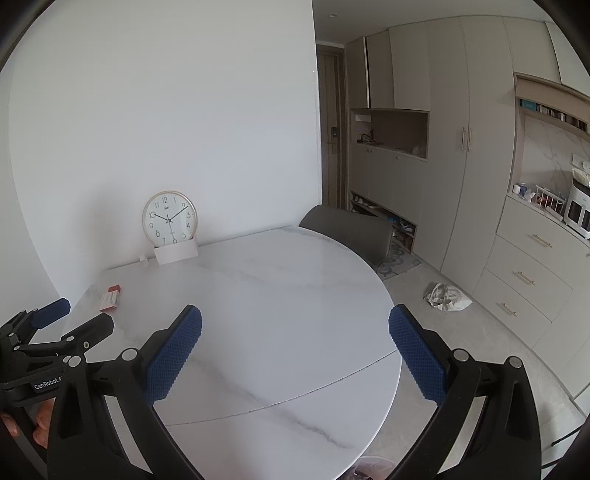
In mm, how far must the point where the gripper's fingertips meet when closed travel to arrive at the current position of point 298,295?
591

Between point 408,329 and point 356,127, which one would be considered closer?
point 408,329

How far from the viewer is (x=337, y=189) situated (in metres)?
3.115

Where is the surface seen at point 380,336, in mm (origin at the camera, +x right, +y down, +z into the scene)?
(231, 248, 541)

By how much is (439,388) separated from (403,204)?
231.4cm

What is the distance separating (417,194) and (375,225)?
1.278 metres

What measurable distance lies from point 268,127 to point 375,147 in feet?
5.755

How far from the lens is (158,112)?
2.187ft

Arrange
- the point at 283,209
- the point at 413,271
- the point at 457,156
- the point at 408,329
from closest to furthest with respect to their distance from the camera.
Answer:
the point at 408,329 < the point at 283,209 < the point at 457,156 < the point at 413,271

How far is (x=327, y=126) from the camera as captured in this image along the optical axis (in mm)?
2637

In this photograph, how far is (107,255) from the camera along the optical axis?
824 millimetres

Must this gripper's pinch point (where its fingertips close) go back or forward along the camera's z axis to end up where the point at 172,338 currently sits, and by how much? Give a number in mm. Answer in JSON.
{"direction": "back", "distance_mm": 46}

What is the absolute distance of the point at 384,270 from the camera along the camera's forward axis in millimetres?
1942

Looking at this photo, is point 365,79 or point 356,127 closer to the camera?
point 365,79

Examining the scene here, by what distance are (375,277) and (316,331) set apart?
0.306 metres

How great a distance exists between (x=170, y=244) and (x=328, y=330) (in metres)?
0.713

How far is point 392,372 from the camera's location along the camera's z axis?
0.439 meters

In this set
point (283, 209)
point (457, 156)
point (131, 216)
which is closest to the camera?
point (131, 216)

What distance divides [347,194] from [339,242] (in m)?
2.194

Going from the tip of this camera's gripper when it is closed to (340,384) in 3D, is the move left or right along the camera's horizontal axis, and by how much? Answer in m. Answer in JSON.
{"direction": "right", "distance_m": 0.104}

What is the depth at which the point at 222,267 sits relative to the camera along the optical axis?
85.7 centimetres

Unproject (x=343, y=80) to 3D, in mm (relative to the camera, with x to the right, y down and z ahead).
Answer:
(611, -2019, 2254)

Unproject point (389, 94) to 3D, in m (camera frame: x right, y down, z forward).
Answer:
(0.929, -1.451, 1.727)

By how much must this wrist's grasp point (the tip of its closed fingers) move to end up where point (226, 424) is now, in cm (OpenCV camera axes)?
(-14.4, 34.5, 22.2)

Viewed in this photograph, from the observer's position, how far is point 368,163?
2.434 metres

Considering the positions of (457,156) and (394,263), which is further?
(394,263)

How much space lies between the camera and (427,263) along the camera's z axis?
1.933 meters
